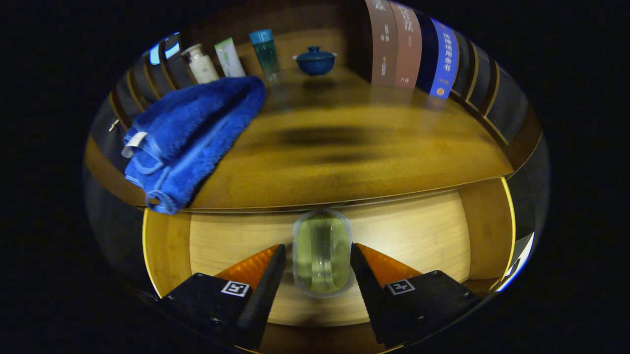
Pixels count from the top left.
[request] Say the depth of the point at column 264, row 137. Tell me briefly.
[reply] Somewhere near 13.7 cm.
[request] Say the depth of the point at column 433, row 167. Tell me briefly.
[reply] Somewhere near 10.4 cm.
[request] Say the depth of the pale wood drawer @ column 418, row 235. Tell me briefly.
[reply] Somewhere near 17.9 cm.
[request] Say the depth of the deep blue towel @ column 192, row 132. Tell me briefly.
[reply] Somewhere near 9.7 cm.
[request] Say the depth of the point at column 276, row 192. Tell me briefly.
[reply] Somewhere near 10.7 cm.
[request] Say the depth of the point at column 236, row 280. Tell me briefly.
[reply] Somewhere near 7.5 cm.
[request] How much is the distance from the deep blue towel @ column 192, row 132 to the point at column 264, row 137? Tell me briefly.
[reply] Approximately 6.8 cm.
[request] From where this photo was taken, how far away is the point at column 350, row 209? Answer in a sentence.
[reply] It's 21.0 cm away.
